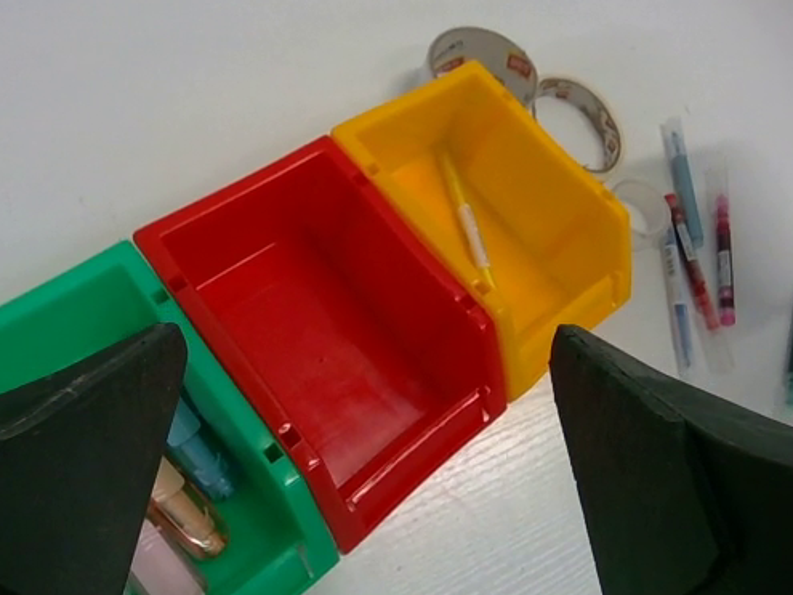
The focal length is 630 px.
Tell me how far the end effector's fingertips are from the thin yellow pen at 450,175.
12.1 inches
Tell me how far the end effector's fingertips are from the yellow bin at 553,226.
11.1 inches
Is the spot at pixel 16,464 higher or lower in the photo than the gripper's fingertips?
lower
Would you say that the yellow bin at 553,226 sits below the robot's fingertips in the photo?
no
